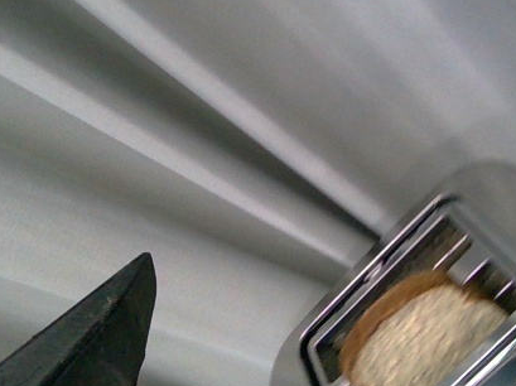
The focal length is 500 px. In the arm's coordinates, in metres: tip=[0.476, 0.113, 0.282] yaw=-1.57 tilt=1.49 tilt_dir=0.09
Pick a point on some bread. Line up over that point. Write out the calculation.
Bread: pixel (422, 343)
Where the gripper would land: below the picture
Error right in the picture ≈ -0.097 m
Error up in the picture ≈ 0.107 m
Picture right, in the arm's axes = (cos(yaw), sin(yaw)) = (cos(-1.57), sin(-1.57)) = (0.001, -1.000)
Picture up, in the arm's axes = (-sin(yaw), cos(yaw)) = (1.000, 0.001)
Move = error right · picture right + error up · picture up = -0.097 · (0.001, -1.000) + 0.107 · (1.000, 0.001) = (0.107, 0.097) m
Target = tip + move = (0.476, 0.113) + (0.107, 0.097) = (0.583, 0.210) m
Distance to move = √(0.107² + 0.097²) = 0.144 m
Lined up before the move (within 0.02 m)? 0.144 ≥ 0.02, so no
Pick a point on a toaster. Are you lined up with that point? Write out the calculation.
Toaster: pixel (473, 351)
Where the gripper would land: below the picture
Error right in the picture ≈ -0.071 m
Error up in the picture ≈ 0.095 m
Picture right, in the arm's axes = (cos(yaw), sin(yaw)) = (cos(-1.57), sin(-1.57)) = (0.001, -1.000)
Picture up, in the arm's axes = (-sin(yaw), cos(yaw)) = (1.000, 0.001)
Move = error right · picture right + error up · picture up = -0.071 · (0.001, -1.000) + 0.095 · (1.000, 0.001) = (0.095, 0.071) m
Target = tip + move = (0.476, 0.113) + (0.095, 0.071) = (0.571, 0.184) m
Distance to move = √(0.095² + 0.071²) = 0.119 m
Lined up (within 0.02 m)? 0.119 ≥ 0.02, so no
